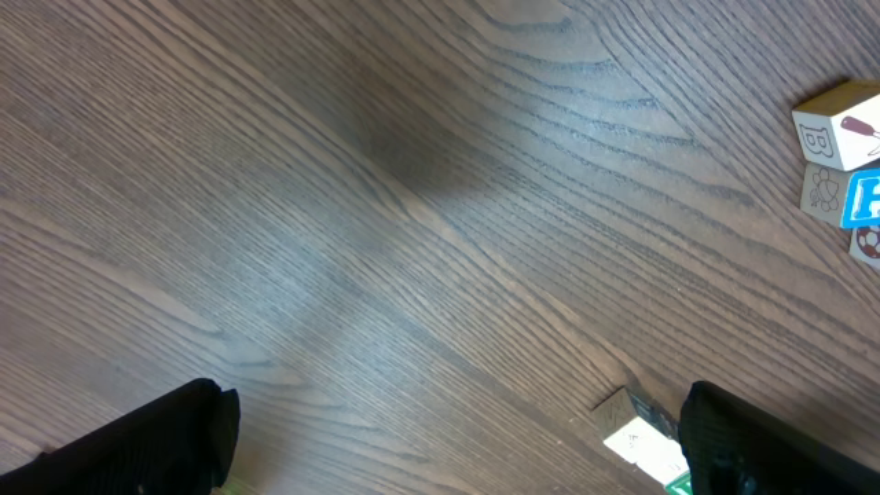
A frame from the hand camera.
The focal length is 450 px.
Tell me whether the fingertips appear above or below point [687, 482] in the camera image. above
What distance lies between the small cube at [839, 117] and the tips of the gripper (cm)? 23.6 centimeters
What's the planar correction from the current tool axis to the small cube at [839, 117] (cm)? 18.6 centimeters right; 3.6 centimeters up
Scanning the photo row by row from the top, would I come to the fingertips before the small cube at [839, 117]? no
